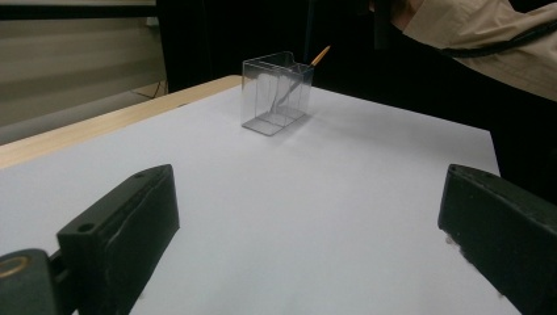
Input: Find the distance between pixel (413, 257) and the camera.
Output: Around 25.7 cm.
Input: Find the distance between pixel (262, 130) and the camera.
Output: Around 43.4 cm.
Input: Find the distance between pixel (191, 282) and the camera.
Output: Around 21.4 cm.
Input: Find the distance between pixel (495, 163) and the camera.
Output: Around 42.6 cm.
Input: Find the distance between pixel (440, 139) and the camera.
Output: Around 48.4 cm.
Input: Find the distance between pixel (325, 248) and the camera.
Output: Around 25.7 cm.
